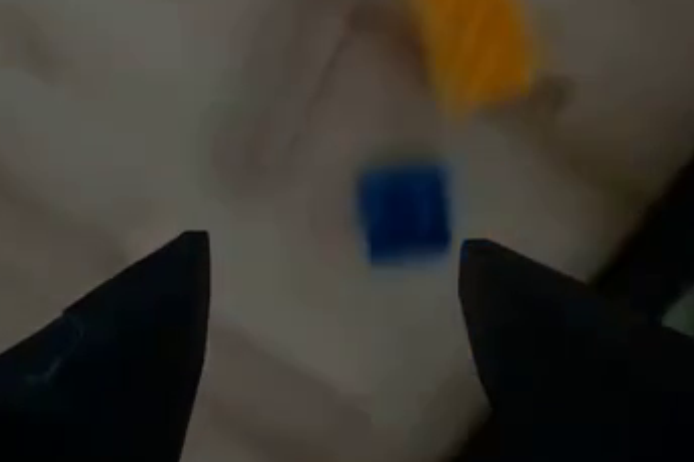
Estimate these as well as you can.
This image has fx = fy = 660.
<question>If this photo were rotated 180 degrees, which would then sit nearer the bottom edge, the yellow-orange block @ [479, 47] or the small blue studded brick @ [402, 198]?</question>
<answer>the yellow-orange block</answer>
<question>If a horizontal line swept up the image from its bottom edge, which would it touch first, the small blue studded brick @ [402, 198] or the yellow-orange block @ [479, 47]?</question>
<answer>the small blue studded brick</answer>
